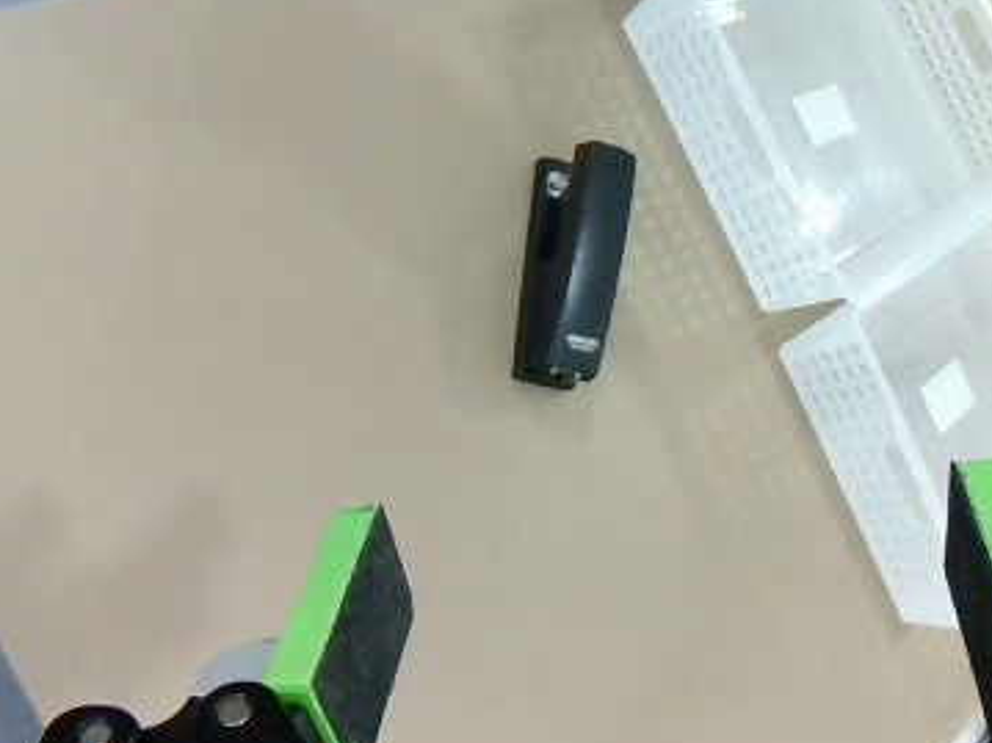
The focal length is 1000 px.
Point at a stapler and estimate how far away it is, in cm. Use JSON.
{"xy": [576, 263], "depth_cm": 46.1}
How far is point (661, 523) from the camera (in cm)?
49.6
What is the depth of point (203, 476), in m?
0.386
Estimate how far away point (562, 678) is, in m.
0.441
